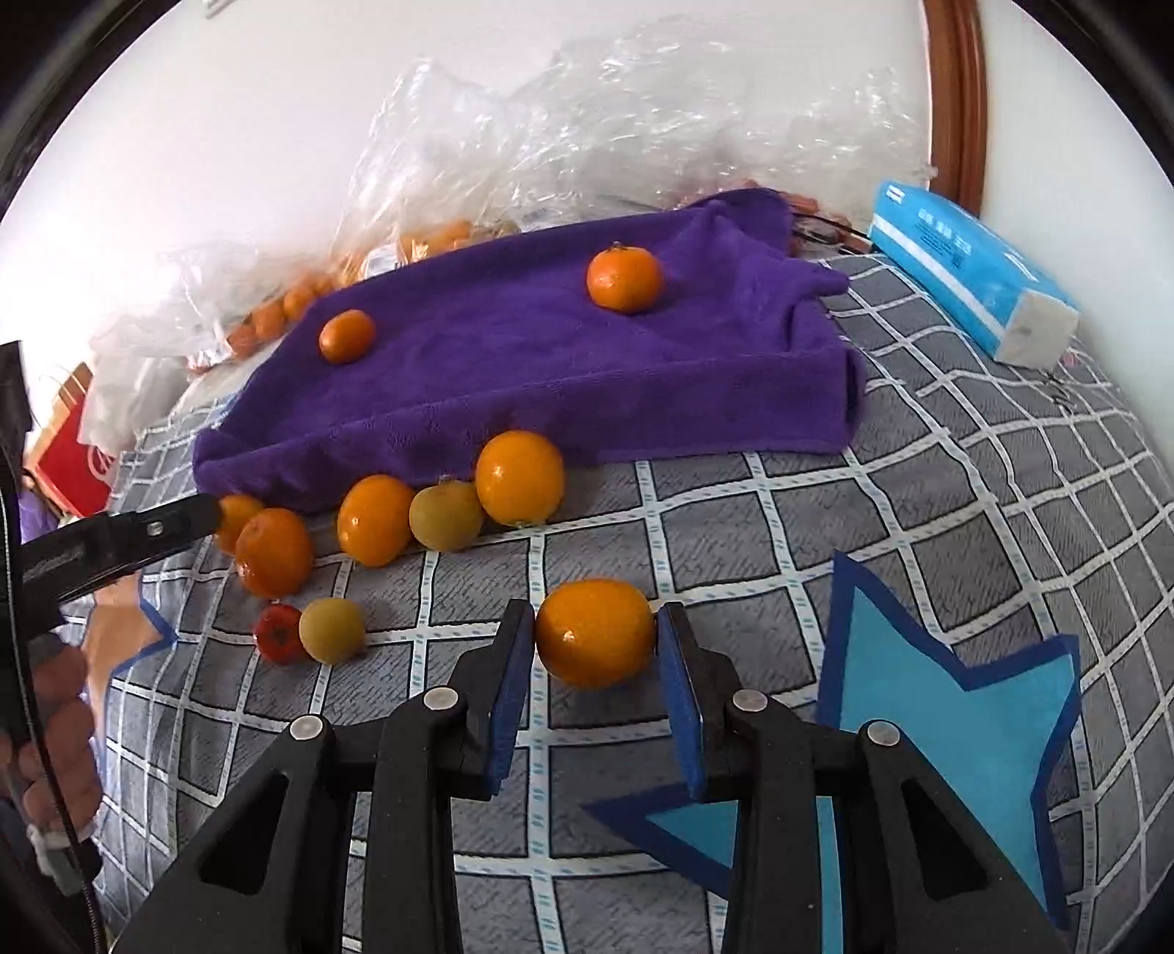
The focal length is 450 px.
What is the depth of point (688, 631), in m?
0.10
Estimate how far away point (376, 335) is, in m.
0.29
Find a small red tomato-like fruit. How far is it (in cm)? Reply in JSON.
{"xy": [279, 643], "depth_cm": 13.1}
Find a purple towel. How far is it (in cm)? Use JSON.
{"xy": [495, 339], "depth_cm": 25.3}
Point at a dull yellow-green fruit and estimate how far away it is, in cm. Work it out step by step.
Position in the image: (446, 514)
Edge pixels: (435, 485), (457, 550)
Size in the image = √((457 - 435)² + (550 - 485)²) = 69 px
True size ≈ 2.5 cm
Distance = focal length × true size / size in the image = 450 × 2.5 / 69 = 16.3 cm
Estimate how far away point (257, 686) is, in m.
0.13
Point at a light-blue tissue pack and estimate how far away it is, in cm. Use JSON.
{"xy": [935, 260], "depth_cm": 20.0}
